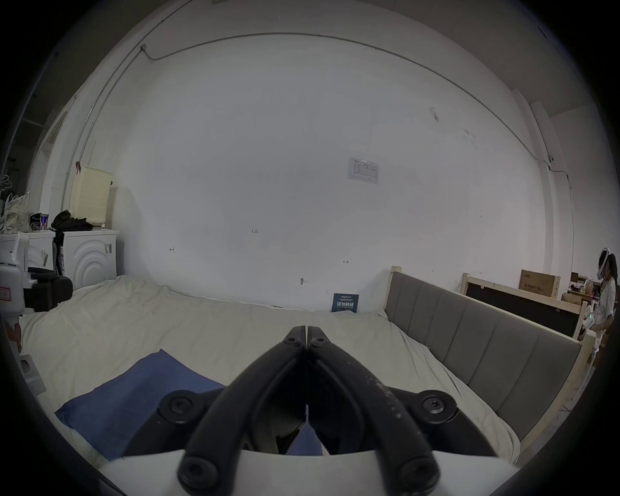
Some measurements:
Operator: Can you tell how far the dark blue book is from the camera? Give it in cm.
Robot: 120.6 centimeters
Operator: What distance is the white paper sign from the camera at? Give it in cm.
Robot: 116.8 centimeters
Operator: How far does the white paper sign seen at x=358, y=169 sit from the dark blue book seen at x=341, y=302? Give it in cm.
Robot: 92.3 centimeters
